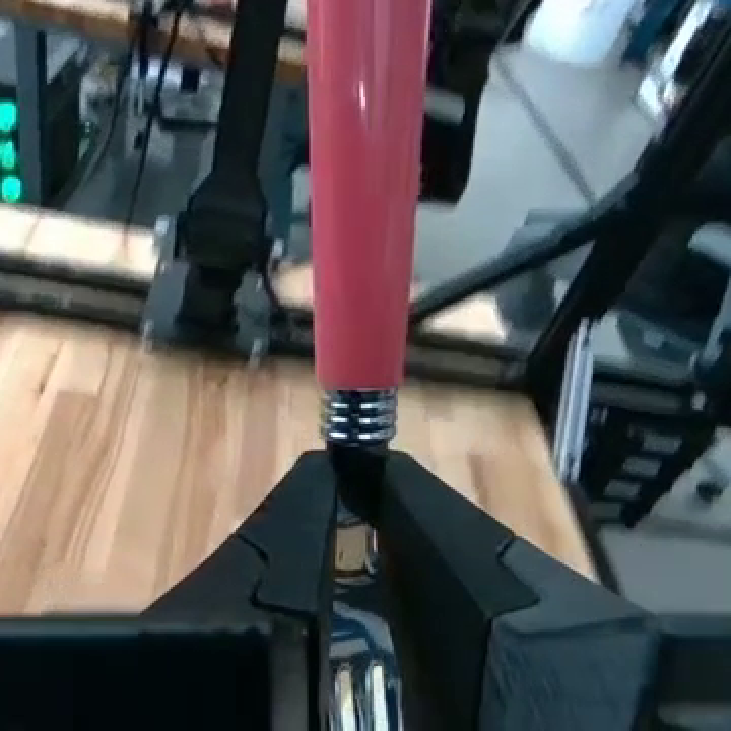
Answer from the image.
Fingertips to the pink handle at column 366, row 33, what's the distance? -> About 6.7 centimetres.
